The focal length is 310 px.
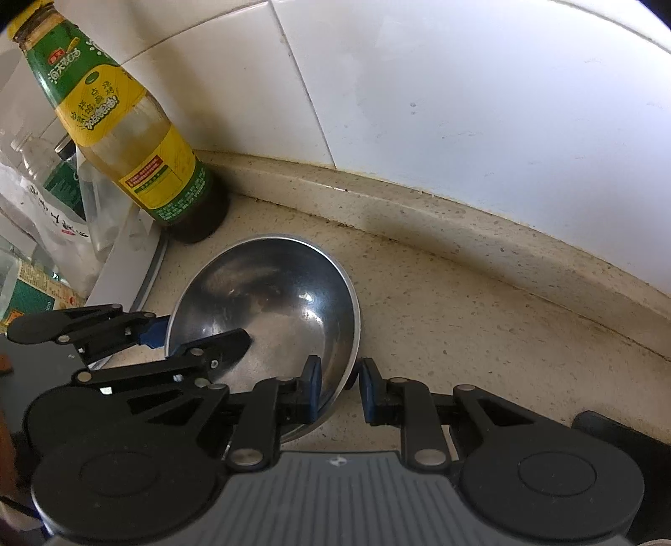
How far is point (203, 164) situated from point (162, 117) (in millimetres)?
64

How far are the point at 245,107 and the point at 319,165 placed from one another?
0.069m

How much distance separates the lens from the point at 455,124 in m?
0.124

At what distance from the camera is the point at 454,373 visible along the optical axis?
0.174m

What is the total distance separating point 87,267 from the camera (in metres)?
0.224

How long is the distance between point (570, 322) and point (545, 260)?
0.054 metres

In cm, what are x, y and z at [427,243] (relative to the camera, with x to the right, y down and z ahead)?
(5.8, -3.3, 20.1)

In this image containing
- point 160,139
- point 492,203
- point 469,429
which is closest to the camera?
point 469,429

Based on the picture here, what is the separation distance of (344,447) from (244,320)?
0.096 m

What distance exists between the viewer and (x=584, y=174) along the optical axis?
101mm

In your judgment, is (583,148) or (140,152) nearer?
(583,148)

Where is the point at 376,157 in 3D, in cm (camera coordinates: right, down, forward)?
(2.2, -8.1, 17.4)

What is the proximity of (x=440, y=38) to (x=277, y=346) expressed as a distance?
0.565ft

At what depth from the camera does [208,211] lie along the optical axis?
0.830 ft

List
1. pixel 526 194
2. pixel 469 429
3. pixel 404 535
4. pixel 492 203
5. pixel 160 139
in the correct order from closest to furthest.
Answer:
pixel 404 535
pixel 469 429
pixel 526 194
pixel 492 203
pixel 160 139

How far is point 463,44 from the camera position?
85 mm

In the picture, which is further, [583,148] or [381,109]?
[381,109]

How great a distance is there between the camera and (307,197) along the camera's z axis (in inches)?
9.01

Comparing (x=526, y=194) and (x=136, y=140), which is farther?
(x=136, y=140)

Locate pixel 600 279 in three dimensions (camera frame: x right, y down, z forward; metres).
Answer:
(0.147, -0.008, 0.131)

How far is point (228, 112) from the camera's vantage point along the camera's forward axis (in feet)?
0.642

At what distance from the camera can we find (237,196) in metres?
0.283

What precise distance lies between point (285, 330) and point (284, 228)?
0.107 m
